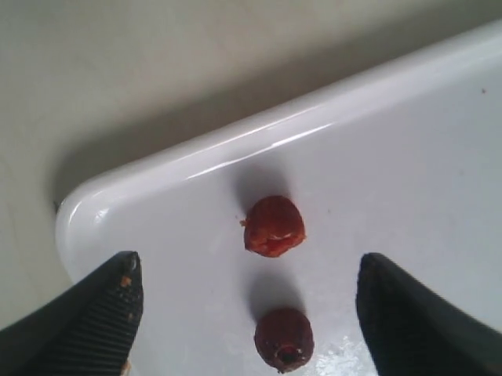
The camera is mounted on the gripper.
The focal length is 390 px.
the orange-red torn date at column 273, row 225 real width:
3 centimetres
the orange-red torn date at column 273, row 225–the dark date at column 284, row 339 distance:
6 centimetres
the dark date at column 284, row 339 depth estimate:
18 centimetres
